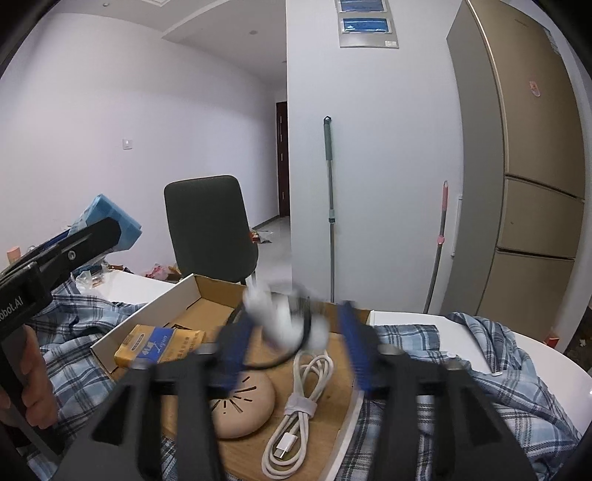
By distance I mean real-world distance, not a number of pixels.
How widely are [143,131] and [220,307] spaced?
193.4 cm

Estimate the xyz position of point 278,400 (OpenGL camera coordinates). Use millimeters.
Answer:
(-14, -130, -161)

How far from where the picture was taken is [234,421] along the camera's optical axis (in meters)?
0.126

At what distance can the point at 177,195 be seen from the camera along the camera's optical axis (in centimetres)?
85.4

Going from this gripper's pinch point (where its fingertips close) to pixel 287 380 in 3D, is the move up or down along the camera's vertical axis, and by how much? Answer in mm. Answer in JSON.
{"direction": "down", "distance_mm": 85}

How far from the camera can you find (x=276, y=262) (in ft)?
7.642

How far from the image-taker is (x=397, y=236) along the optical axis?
112.5 centimetres

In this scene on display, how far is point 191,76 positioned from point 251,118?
1.344 meters

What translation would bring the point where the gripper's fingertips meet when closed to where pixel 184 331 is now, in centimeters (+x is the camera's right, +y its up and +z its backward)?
(-10.7, -4.4, -6.0)

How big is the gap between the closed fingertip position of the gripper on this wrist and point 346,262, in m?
1.182

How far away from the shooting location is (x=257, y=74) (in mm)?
2741

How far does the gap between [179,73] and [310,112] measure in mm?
1667

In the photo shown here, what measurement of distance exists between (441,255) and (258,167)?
9.766ft

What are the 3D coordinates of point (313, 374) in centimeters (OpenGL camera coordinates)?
(1.7, -11.6, -18.5)

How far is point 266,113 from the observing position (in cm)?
333.6

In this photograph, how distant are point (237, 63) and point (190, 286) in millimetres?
3276

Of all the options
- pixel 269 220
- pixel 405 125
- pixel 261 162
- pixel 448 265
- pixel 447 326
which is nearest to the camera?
pixel 447 326

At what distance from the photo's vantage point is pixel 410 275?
1.162m

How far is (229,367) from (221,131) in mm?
2876

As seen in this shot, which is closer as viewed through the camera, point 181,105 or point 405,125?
point 405,125

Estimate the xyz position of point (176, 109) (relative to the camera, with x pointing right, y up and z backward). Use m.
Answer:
(-1.143, 1.329, -1.683)

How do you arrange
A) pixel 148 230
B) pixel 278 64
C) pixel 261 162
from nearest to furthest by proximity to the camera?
pixel 148 230 → pixel 278 64 → pixel 261 162

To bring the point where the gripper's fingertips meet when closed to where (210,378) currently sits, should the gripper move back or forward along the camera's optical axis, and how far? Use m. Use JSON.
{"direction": "back", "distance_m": 0.064}

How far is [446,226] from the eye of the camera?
101.1 cm

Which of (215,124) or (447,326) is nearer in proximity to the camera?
(447,326)

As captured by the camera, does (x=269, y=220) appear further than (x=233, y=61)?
Yes

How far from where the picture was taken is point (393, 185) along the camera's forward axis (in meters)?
1.052
